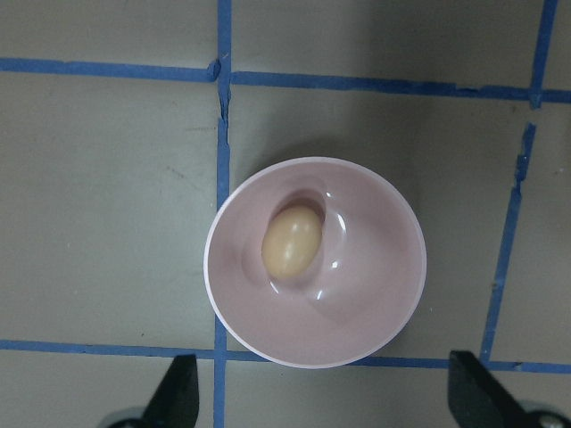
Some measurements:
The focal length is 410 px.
Could you tell me how long the egg is in the real world? 2.3 in
Can the hand, opened 3 in, get around the bowl? No
For a 0.67 in opening, is the egg narrow enough? No
